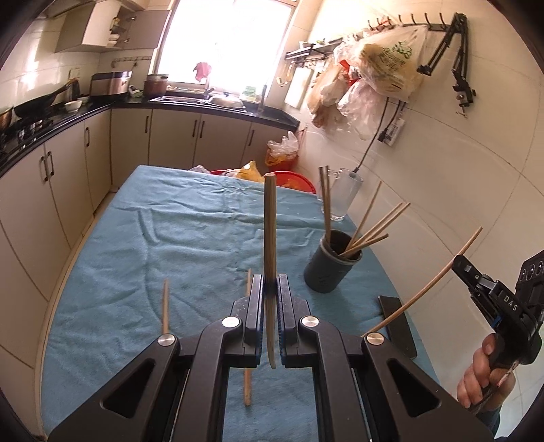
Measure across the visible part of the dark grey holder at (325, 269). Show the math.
True size ~ 12.6 cm
Edges: (308, 286), (350, 237)
Size in the image = sqrt((350 - 308)**2 + (286 - 237)**2) = 65 px
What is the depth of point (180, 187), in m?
0.516
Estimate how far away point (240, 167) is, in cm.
157.2
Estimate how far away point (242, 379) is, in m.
0.221
